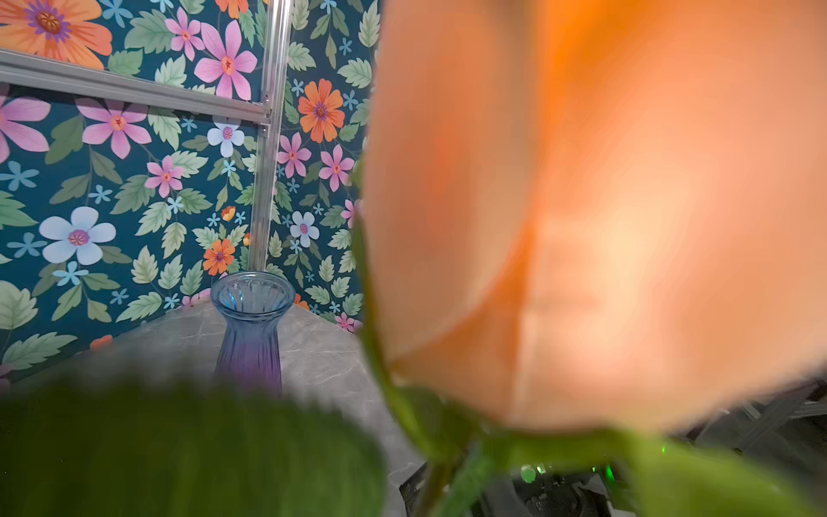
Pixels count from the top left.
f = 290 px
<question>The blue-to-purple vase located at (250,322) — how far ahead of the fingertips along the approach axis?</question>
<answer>21.9 centimeters</answer>
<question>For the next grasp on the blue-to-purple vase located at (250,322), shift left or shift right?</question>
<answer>left</answer>
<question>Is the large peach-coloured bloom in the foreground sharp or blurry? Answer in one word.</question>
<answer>Blurry</answer>
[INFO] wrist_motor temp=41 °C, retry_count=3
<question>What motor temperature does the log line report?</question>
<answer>41 °C</answer>
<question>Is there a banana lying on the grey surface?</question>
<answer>No, there's no banana.</answer>
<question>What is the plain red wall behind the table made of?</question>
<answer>The wall isn't plain red; it's dark teal with a floral pattern.</answer>
